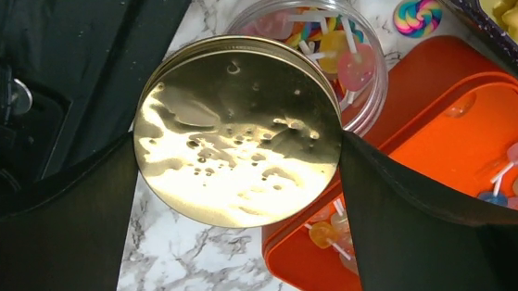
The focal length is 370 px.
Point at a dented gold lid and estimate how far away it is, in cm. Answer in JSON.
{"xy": [237, 128], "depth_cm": 13.6}
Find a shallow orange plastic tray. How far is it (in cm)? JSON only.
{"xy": [458, 151], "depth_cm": 25.5}
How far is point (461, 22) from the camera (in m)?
0.214
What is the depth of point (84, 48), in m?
0.228
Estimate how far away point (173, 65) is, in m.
0.128
